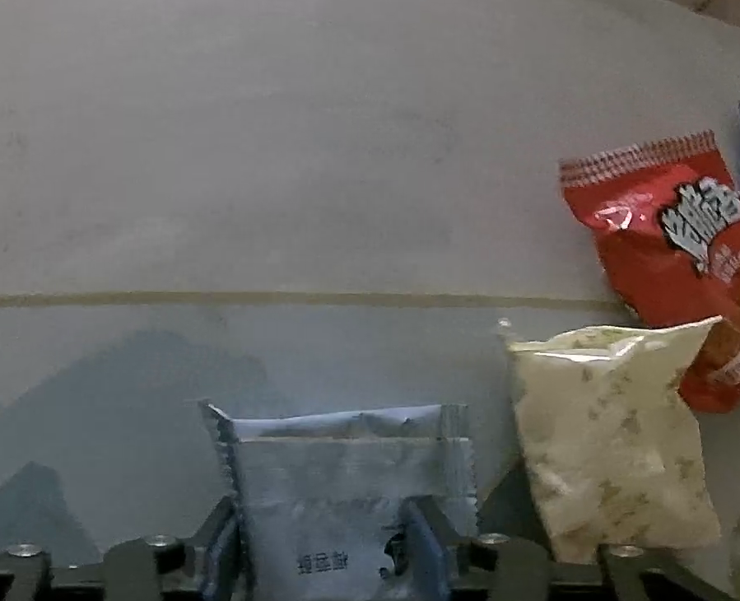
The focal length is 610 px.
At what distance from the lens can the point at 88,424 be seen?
6.71 inches

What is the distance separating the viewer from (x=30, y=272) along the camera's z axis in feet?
0.601

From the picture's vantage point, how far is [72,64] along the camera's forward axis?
215 mm

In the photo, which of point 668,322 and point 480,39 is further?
point 480,39

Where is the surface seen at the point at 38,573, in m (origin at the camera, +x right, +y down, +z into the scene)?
(-0.051, 0.041, 0.078)

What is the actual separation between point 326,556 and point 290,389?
6.7cm

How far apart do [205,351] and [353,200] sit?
0.073 metres

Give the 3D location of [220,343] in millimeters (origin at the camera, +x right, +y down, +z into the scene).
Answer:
(-46, 13, 187)

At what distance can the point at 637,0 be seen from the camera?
0.295 m

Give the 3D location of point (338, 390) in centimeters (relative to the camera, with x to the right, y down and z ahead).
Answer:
(-1.0, 2.8, 18.9)

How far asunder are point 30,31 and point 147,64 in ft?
0.201

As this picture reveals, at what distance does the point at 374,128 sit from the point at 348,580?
0.160 m

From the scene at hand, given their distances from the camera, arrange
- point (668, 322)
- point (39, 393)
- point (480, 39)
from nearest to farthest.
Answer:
point (39, 393) → point (668, 322) → point (480, 39)

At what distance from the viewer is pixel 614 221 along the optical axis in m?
0.207

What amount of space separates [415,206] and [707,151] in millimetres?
142

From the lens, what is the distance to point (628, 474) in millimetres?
162

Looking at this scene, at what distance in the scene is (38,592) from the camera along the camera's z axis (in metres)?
0.074

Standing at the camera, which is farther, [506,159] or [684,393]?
[506,159]

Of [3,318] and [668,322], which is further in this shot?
[668,322]

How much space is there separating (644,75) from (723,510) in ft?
0.665

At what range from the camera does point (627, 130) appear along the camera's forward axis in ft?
0.832

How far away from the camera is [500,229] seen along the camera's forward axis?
8.69 inches

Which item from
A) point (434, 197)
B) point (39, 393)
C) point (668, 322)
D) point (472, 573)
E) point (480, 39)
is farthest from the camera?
point (480, 39)
